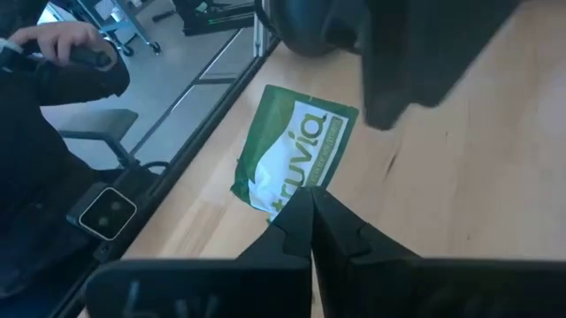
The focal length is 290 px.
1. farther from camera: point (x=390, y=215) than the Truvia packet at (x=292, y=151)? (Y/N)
Y
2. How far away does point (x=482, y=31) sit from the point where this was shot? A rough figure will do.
9 cm
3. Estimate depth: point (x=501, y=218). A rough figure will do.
19 cm
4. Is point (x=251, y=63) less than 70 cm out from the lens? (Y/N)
Y
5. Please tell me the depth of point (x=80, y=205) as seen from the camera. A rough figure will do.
28 cm
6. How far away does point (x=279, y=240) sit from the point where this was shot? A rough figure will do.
7 cm
